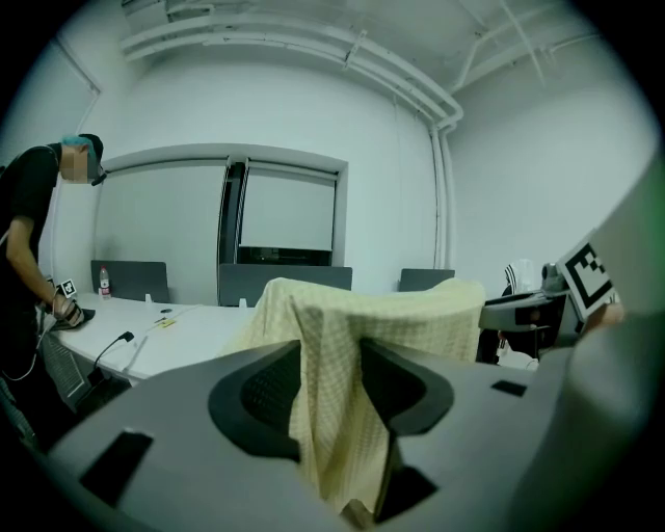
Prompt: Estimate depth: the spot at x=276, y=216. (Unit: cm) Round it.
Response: 106 centimetres.

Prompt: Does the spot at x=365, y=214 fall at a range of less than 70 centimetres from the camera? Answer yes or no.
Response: No.

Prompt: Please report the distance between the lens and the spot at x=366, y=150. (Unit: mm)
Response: 1066 millimetres.

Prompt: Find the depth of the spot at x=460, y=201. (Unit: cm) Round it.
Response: 135 centimetres.

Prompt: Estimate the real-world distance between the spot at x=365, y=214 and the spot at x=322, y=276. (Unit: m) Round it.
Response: 0.55 metres.

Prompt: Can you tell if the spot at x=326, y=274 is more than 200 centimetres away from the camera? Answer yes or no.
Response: No.

